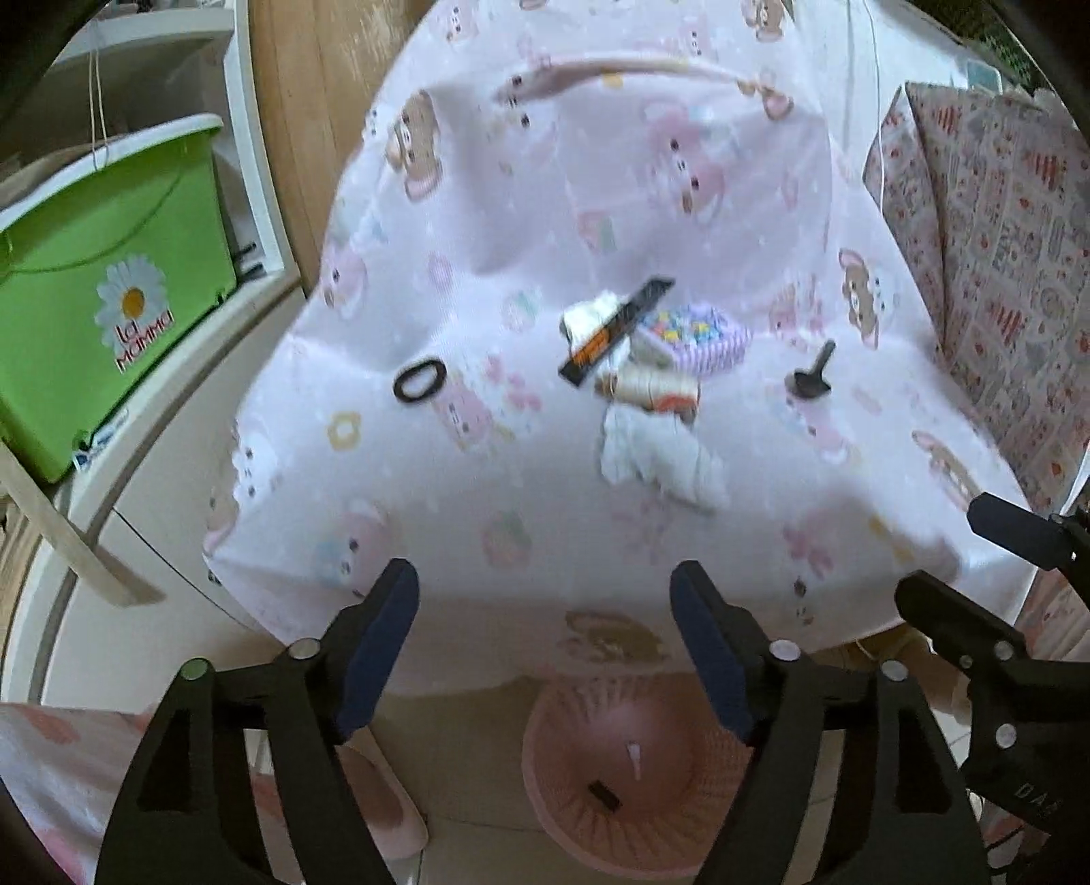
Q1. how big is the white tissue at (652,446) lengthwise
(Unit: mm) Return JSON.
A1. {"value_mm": 62}

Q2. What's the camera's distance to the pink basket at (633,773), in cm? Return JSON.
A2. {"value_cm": 41.1}

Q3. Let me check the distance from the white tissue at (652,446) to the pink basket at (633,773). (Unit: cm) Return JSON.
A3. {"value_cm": 46.9}

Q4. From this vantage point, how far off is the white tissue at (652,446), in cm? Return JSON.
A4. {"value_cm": 19.5}

